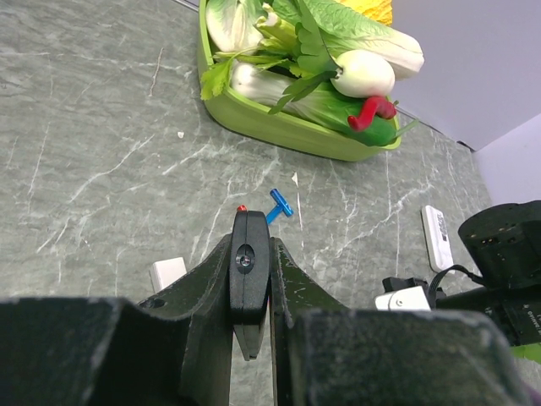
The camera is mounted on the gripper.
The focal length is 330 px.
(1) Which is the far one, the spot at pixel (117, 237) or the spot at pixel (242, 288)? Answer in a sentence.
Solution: In terms of distance to the camera, between the spot at pixel (117, 237) and the spot at pixel (242, 288) the larger belongs to the spot at pixel (117, 237).
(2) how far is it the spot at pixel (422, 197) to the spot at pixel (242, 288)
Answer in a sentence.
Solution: Measured in 3D, the distance from the spot at pixel (422, 197) to the spot at pixel (242, 288) is 63.9 centimeters.
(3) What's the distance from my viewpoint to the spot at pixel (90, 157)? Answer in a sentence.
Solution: From the viewpoint of this photo, the spot at pixel (90, 157) is 35.5 centimeters away.
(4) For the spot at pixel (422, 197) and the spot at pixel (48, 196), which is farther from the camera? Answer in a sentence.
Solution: Between the spot at pixel (422, 197) and the spot at pixel (48, 196), the one lying at greater depth is the spot at pixel (422, 197).
